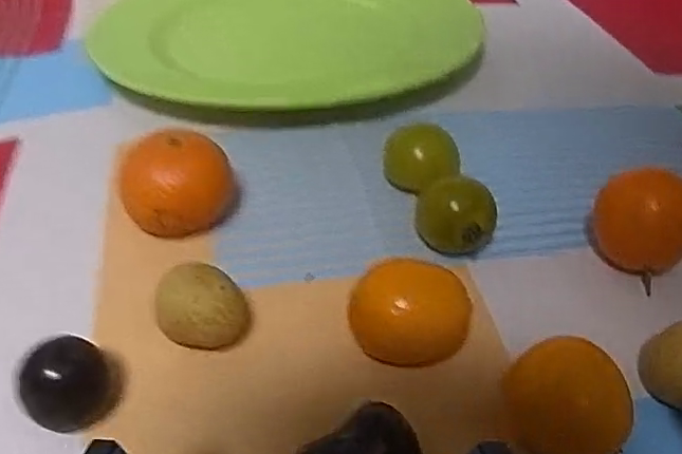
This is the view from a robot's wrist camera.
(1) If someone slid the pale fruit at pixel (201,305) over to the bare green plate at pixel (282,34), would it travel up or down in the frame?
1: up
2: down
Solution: 1: up
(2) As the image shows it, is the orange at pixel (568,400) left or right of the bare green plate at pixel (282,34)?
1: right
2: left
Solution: 1: right
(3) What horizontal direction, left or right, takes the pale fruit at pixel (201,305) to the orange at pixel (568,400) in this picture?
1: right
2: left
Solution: 1: right
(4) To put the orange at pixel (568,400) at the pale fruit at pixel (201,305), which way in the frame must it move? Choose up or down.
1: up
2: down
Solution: 1: up
